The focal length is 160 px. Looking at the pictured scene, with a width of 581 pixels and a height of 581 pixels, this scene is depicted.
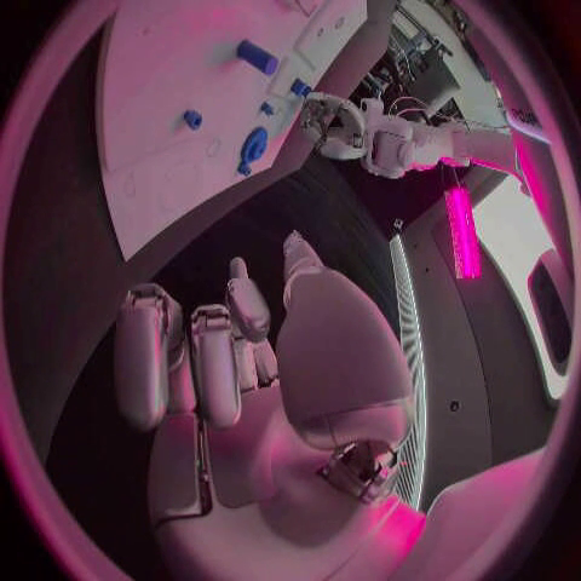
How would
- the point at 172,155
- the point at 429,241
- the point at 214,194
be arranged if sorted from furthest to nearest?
1. the point at 429,241
2. the point at 214,194
3. the point at 172,155

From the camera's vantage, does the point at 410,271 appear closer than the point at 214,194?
No

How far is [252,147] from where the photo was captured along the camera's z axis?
0.782ft

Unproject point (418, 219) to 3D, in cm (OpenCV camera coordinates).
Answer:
(221.3, -94.1, 209.3)

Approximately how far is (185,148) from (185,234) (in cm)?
16.1

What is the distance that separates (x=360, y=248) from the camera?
5.645 feet

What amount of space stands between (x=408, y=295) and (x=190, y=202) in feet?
7.044

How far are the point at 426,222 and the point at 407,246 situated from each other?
1.592 feet

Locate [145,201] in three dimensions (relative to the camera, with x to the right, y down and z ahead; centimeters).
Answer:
(-15.3, -7.8, 12.9)

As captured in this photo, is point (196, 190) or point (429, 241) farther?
point (429, 241)

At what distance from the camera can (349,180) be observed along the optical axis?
2203 millimetres

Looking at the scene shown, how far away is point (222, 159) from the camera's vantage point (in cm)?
21.0

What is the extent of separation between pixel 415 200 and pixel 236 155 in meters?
2.979

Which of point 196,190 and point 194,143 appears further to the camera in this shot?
point 196,190

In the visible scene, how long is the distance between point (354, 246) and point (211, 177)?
170.4 cm

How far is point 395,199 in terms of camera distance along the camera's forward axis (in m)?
2.103

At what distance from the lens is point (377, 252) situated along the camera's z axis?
1.959 m

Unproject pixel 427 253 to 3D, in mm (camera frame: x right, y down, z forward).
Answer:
(1876, -385, 1644)

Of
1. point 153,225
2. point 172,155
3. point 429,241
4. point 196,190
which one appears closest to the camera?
point 172,155

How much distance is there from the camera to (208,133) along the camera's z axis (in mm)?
150

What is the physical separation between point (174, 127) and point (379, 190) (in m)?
2.804

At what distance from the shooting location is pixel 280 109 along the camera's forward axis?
23.0cm

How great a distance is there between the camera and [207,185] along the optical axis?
22.6cm
